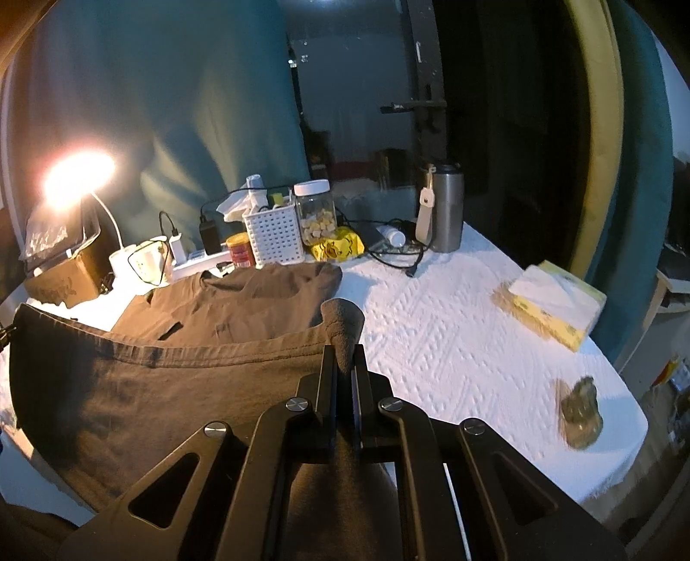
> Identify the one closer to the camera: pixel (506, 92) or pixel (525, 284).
Pixel (525, 284)
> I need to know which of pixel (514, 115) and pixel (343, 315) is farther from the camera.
Pixel (514, 115)
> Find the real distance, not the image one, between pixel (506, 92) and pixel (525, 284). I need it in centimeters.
Roughly 58.1 centimeters
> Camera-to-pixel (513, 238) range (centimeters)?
Roughly 68.4 centimeters
